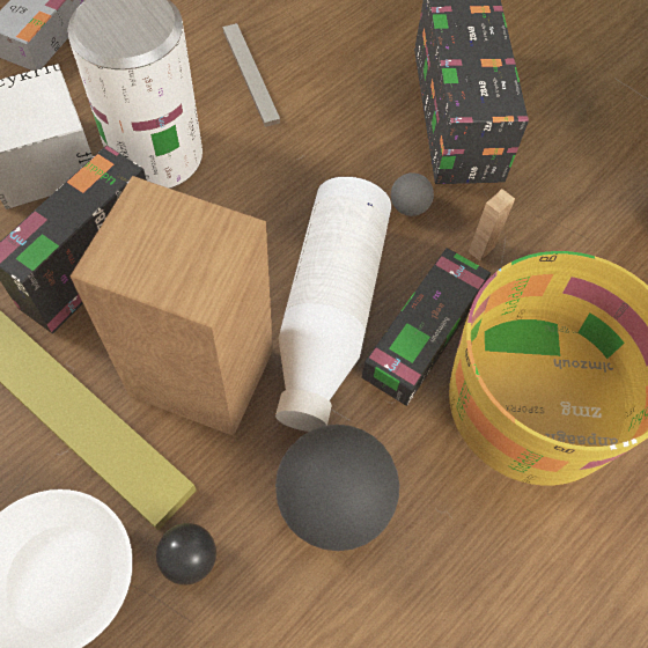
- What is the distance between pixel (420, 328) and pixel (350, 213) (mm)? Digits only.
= 83
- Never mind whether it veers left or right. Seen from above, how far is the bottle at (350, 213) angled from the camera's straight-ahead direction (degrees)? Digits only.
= 8
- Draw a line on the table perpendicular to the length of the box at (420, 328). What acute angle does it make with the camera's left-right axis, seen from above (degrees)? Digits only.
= 30
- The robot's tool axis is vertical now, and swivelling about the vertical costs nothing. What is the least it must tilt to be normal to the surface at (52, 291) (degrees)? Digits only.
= 90
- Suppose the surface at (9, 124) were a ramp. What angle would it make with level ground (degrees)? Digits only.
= 0
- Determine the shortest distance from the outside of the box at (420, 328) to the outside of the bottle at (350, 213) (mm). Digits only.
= 4
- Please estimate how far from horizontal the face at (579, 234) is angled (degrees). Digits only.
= 0
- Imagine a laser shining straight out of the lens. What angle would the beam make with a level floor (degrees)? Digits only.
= 63
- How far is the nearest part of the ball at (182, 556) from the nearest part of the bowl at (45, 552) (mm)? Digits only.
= 13
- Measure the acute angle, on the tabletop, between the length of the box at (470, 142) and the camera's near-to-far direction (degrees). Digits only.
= 7
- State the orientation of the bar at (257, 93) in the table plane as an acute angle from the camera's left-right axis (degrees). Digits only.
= 69
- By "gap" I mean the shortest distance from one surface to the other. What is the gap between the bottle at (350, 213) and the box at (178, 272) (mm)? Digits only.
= 5
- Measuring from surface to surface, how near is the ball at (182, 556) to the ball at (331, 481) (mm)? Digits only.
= 39
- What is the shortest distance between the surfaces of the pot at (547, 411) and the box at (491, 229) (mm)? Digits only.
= 45
